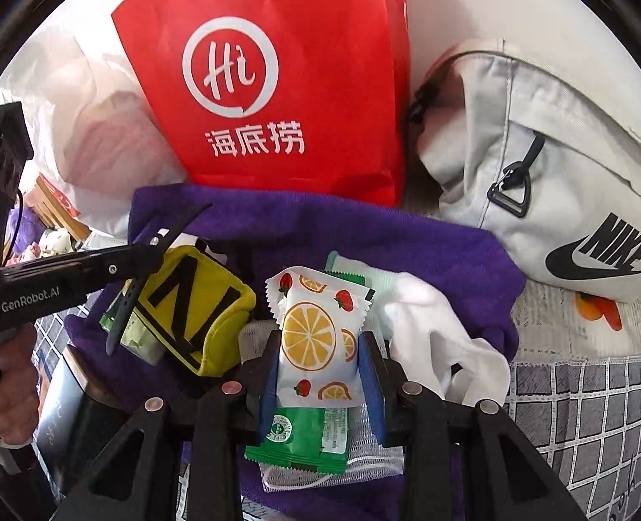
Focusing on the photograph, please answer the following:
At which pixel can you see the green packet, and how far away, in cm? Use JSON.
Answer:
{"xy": [300, 437], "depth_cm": 11.6}

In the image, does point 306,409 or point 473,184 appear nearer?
point 306,409

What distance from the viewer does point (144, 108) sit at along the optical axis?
0.254 m

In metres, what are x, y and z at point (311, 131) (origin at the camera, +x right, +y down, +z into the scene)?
(-0.007, -0.093, 0.171)

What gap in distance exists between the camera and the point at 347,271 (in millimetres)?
188

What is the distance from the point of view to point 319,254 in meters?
0.212

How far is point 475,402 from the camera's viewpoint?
9.3 centimetres

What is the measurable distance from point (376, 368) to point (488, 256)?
13.1 cm

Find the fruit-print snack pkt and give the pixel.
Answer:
[316, 335]

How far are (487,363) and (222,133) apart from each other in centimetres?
24.5

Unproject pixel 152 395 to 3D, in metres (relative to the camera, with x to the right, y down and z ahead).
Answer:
(-0.120, 0.094, 0.138)

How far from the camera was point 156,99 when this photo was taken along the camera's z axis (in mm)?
176

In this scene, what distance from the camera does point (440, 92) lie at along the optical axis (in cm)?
17.3

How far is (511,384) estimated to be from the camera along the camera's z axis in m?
0.131

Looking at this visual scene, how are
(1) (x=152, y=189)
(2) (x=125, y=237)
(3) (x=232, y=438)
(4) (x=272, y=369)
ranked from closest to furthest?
(3) (x=232, y=438)
(4) (x=272, y=369)
(1) (x=152, y=189)
(2) (x=125, y=237)

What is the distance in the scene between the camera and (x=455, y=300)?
163 millimetres

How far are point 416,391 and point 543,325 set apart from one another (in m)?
0.171

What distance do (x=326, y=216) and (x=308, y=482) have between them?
186 mm

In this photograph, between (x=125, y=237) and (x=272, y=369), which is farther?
(x=125, y=237)
